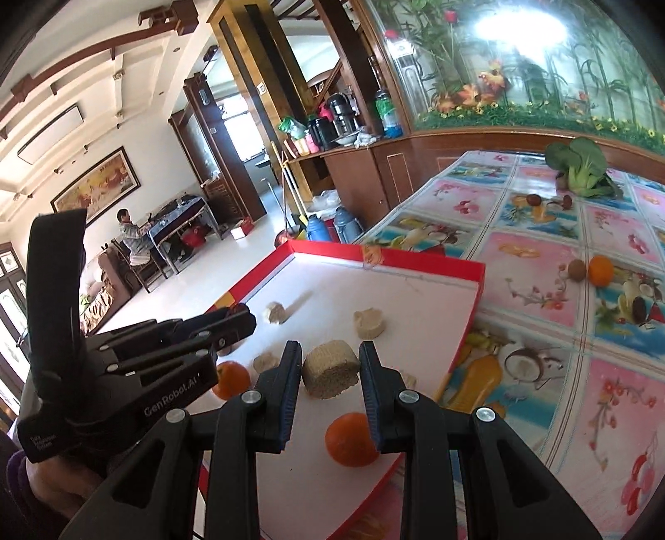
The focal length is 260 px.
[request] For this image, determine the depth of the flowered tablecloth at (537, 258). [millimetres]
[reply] roughly 212 millimetres
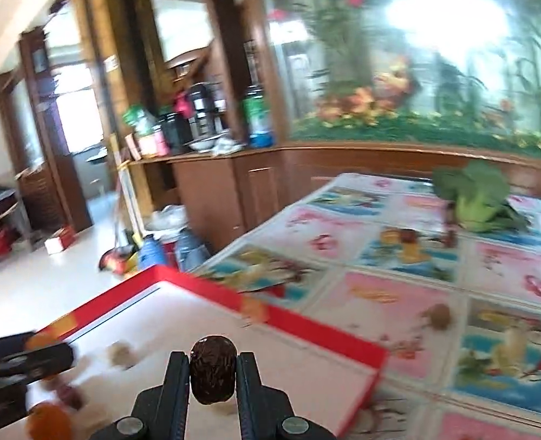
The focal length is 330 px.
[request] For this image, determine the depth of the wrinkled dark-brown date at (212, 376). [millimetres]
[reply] roughly 108 millimetres
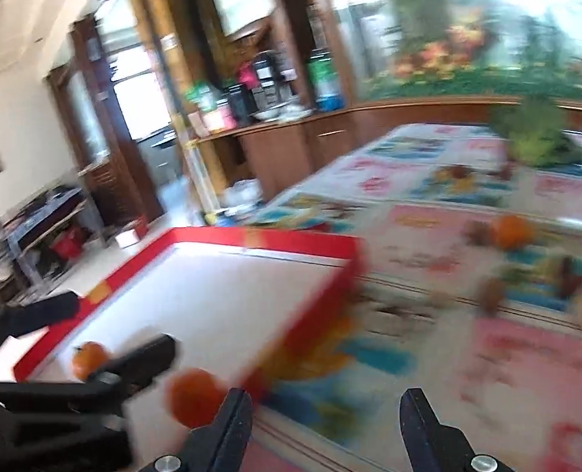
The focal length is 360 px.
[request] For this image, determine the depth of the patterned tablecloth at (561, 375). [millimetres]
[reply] roughly 140 millimetres
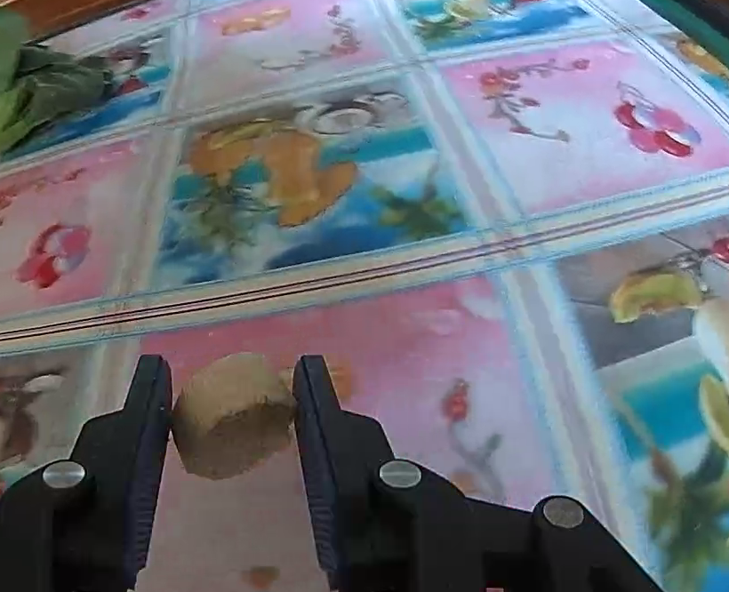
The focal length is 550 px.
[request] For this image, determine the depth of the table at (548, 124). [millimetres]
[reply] roughly 232 millimetres
